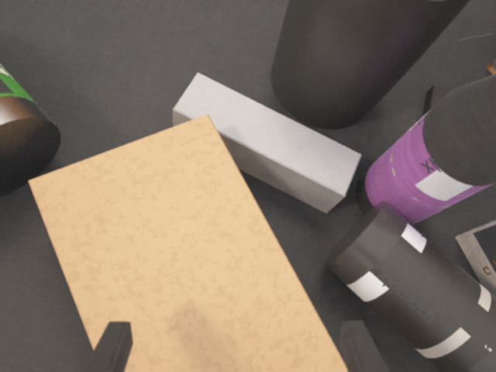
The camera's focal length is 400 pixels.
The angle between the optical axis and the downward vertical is 23°.
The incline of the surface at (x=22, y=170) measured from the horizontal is 90°.
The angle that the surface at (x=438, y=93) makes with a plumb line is 88°.
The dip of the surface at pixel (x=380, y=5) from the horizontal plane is 90°.
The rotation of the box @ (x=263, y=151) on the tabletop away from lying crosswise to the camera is 26°.
